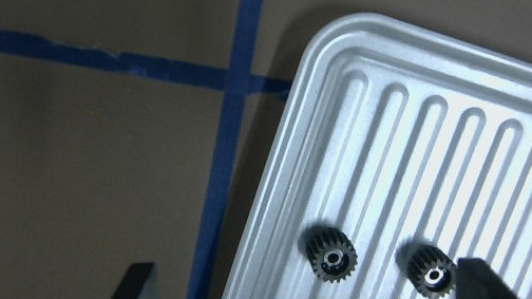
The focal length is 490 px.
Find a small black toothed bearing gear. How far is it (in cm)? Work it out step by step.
Pixel: (331, 254)
Endpoints: (319, 230), (343, 278)
Size in pixels = sqrt((343 - 319)^2 + (278 - 230)^2) = 54 px
True size ≈ 2.4 cm
Distance from the camera = focal length * true size / size in pixels = 490 * 2.4 / 54 = 21.8 cm
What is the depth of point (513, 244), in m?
0.246
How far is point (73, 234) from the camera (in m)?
0.224
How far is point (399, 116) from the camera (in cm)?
22.9
